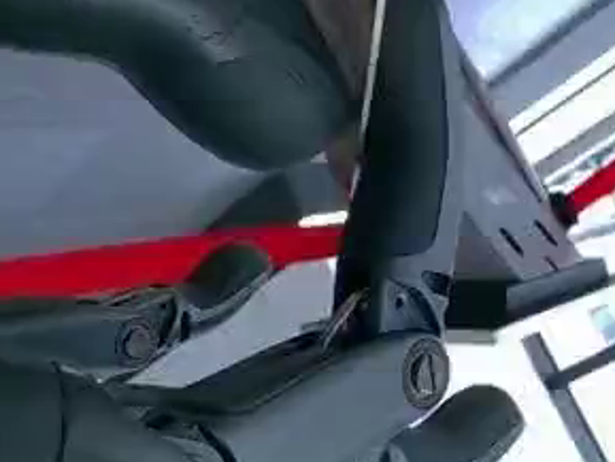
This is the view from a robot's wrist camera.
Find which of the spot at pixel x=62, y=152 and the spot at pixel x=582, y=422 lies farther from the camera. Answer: spot at pixel x=582, y=422
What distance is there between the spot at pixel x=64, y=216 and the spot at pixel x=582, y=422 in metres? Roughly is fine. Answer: 2.4
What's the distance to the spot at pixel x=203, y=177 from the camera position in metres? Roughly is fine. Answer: 3.3
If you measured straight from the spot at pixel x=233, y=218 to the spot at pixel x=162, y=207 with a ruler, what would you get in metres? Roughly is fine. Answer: 0.5
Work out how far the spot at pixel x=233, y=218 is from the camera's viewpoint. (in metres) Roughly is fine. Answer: 3.9
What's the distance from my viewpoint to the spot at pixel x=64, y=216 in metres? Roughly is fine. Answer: 3.1
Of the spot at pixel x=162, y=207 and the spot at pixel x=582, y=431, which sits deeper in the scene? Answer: spot at pixel x=582, y=431
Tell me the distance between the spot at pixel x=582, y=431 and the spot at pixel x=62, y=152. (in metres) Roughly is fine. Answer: 2.6
